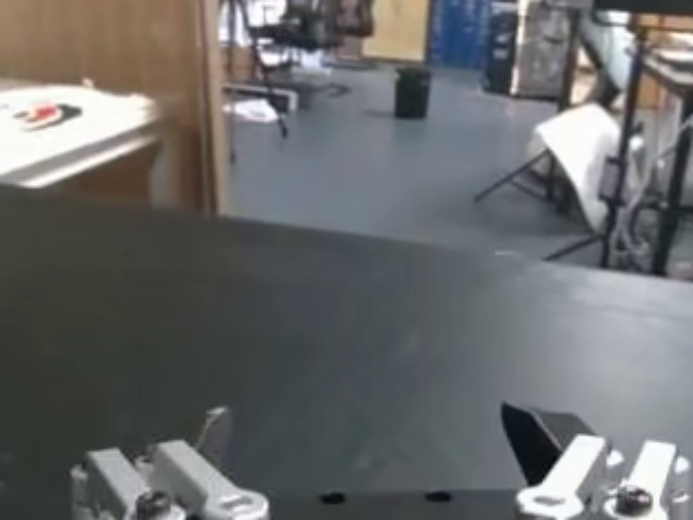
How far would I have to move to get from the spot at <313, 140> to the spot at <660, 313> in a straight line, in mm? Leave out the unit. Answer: 4014
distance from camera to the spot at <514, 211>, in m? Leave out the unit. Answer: 3.306
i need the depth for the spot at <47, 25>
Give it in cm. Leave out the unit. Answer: 149.5
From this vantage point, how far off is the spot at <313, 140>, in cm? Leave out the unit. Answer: 444.3
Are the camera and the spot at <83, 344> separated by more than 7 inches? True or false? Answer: True.
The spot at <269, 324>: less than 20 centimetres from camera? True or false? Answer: False.
